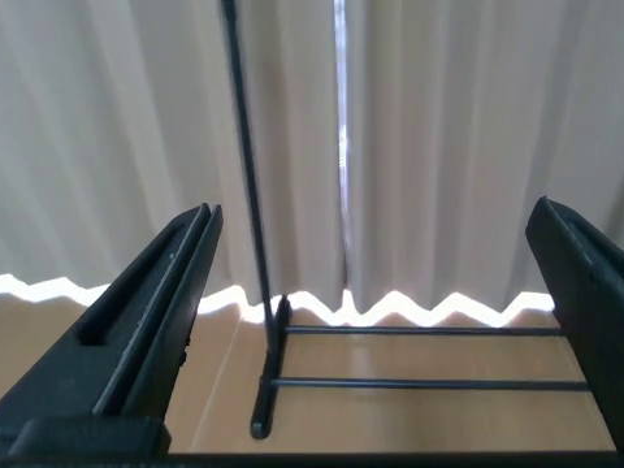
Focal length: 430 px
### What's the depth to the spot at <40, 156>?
Approximately 106.8 centimeters

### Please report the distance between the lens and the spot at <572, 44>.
Approximately 76.8 centimeters

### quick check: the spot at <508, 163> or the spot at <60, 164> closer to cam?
The spot at <508, 163>

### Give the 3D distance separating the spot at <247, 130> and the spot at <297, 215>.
Approximately 36.8 centimeters

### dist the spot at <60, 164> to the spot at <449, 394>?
Approximately 106.2 centimeters

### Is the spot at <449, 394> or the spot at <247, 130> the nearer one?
The spot at <247, 130>

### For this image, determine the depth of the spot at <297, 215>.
Approximately 108.2 centimeters

